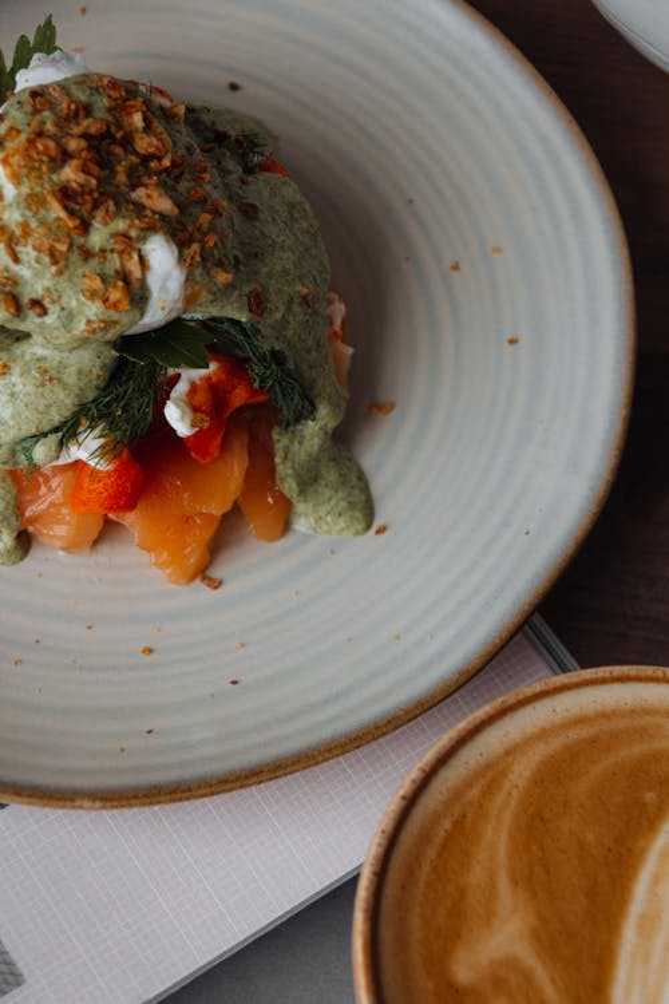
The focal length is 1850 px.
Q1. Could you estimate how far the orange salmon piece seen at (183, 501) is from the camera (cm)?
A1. The orange salmon piece seen at (183, 501) lies at roughly 45.4 cm from the camera.

